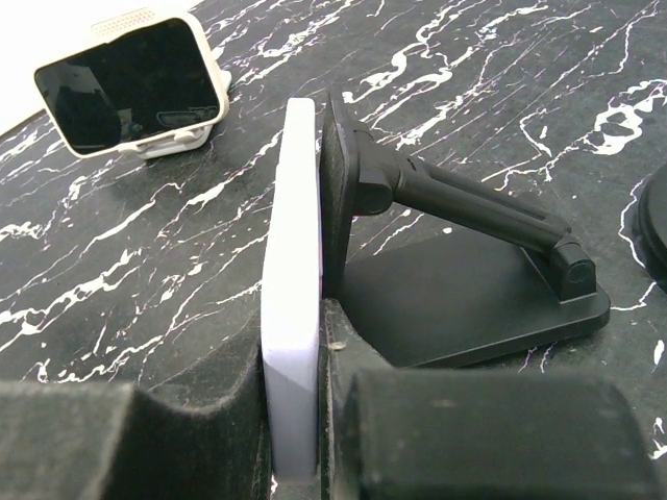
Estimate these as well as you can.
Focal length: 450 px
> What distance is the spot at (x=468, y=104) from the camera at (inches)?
approx. 11.8in
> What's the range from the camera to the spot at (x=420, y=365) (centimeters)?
approx. 18.2cm
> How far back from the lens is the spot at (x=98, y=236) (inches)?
approx. 12.7in
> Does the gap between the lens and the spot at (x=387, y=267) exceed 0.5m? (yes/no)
no
